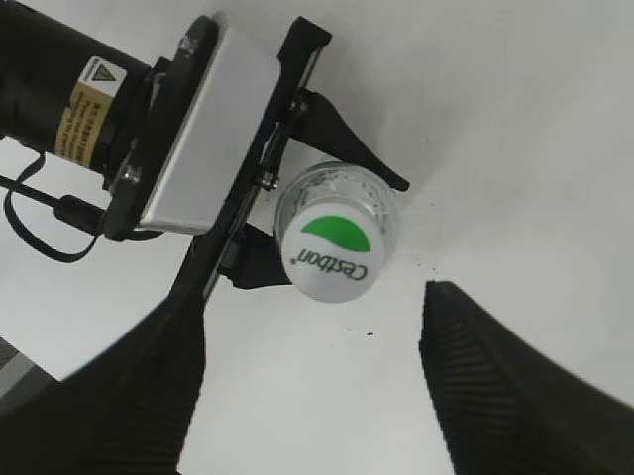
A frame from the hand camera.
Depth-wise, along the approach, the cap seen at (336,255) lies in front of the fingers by 3 centimeters.
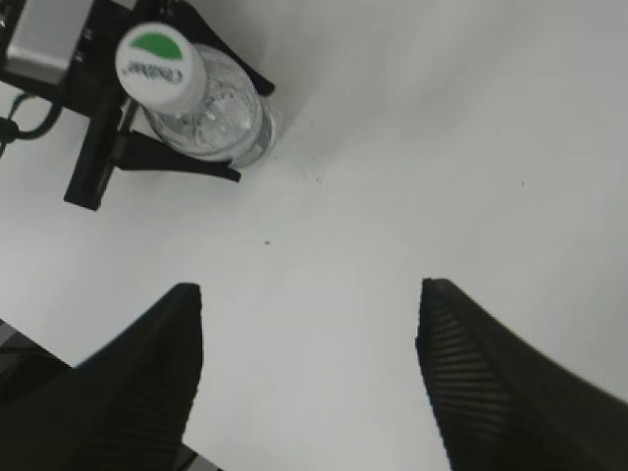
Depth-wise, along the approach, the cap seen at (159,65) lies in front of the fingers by 10 centimeters.
